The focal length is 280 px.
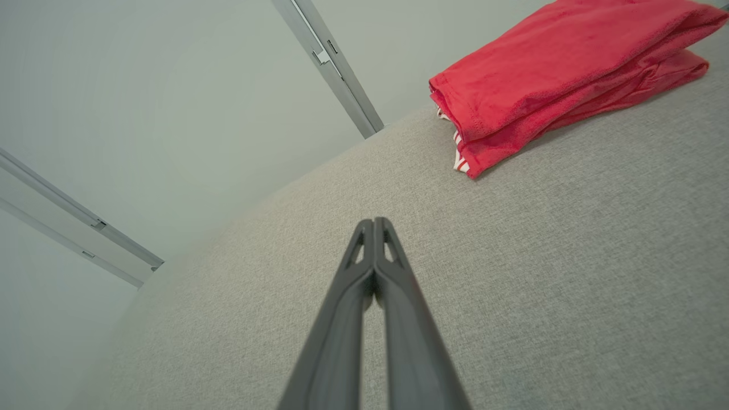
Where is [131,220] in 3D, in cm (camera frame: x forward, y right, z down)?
(95.4, -81.8, 5.7)

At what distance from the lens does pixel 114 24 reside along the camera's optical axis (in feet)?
1.989

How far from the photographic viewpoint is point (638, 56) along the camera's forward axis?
20.4 cm

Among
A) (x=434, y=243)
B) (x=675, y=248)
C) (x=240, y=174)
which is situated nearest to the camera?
(x=675, y=248)

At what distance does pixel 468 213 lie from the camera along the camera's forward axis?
0.776 feet

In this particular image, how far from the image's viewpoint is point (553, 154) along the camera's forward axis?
0.231 metres

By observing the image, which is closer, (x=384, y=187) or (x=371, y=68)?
(x=384, y=187)

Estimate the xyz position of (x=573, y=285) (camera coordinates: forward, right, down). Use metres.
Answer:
(0.165, 0.125, 0.049)

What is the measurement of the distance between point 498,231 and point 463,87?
149 millimetres

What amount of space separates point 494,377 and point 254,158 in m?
0.814

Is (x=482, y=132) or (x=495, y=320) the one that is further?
(x=482, y=132)

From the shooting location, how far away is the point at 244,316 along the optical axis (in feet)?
1.004

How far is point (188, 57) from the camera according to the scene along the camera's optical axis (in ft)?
2.159

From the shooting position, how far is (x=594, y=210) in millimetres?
184

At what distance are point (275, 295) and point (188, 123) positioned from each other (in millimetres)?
680

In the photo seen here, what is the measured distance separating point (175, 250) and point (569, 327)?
122.4 centimetres

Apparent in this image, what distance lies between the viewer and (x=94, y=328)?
826mm

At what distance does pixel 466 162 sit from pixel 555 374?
0.580 feet

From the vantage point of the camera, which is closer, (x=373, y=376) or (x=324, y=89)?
(x=373, y=376)

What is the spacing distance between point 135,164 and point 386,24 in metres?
0.821

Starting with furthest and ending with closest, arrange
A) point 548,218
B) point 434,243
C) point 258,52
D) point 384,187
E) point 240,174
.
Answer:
point 240,174 > point 258,52 > point 384,187 > point 434,243 > point 548,218

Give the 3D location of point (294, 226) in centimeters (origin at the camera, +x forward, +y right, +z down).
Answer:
(37.7, -9.5, 3.0)

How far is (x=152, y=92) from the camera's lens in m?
0.702
